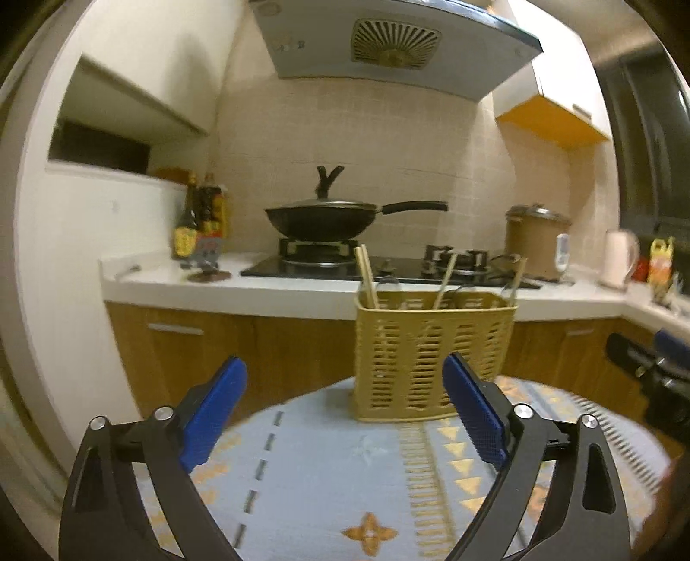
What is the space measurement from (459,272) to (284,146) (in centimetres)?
78.4

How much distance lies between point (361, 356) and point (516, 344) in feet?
1.440

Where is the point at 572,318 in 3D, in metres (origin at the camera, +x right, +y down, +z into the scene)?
(0.558, 0.089, 0.470)

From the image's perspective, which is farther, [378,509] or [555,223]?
[555,223]

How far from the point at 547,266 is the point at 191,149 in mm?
1420

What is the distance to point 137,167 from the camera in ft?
2.670

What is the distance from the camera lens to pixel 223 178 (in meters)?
0.941

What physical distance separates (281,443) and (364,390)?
0.363 feet

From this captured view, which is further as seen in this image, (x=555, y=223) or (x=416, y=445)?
(x=555, y=223)

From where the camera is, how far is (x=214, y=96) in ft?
2.669

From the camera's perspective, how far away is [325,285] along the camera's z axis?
475 mm

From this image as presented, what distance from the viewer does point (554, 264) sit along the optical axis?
0.683 meters

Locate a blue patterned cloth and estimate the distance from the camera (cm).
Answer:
[345, 466], 21.7 cm

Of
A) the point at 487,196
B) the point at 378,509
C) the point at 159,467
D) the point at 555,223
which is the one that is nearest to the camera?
the point at 159,467

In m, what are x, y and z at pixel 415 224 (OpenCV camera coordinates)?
(0.278, -0.223, 1.010)

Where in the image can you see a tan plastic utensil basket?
(431, 353)

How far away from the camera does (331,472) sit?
8.18 inches

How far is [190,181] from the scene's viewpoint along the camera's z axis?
2.239 ft

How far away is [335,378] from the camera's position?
48.8cm
